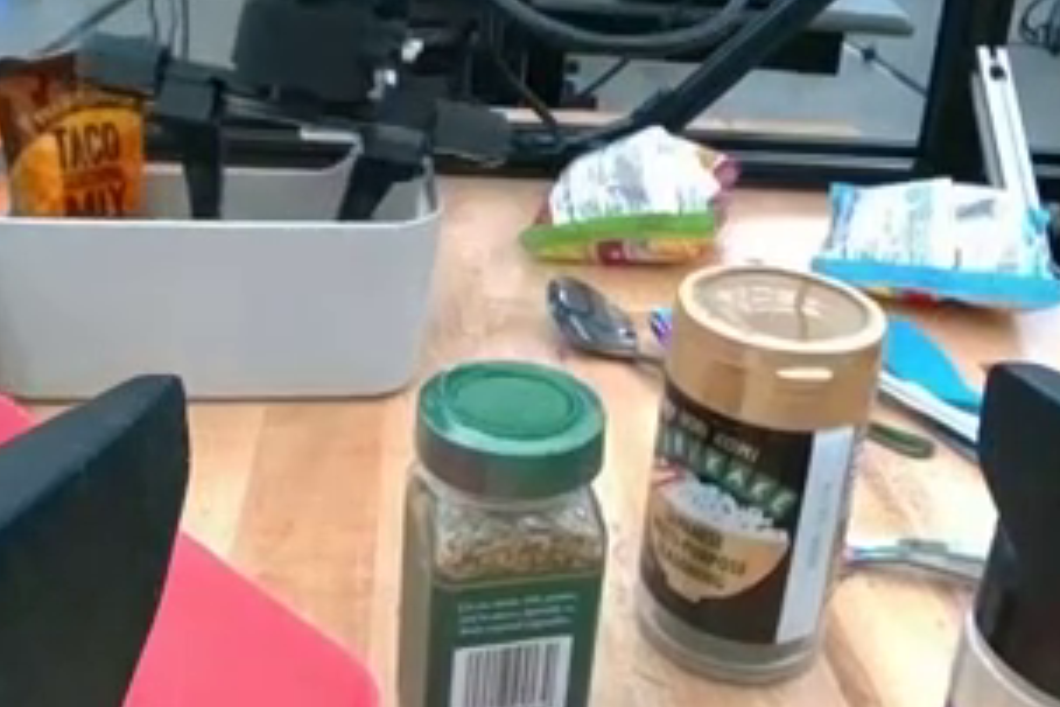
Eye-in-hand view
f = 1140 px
Is this statement false or true: the brown-lidded jar at x=760, y=474 is not to the right of the green-lidded spice jar at x=498, y=586?
False
Moving the brown-lidded jar at x=760, y=474 which way, right or left, would make it less off-centre in the picture?
Left
Reading the image line by line, starting at the top like a page of text, which of the green-lidded spice jar at x=498, y=586 or the brown-lidded jar at x=760, y=474 comes later?
The green-lidded spice jar
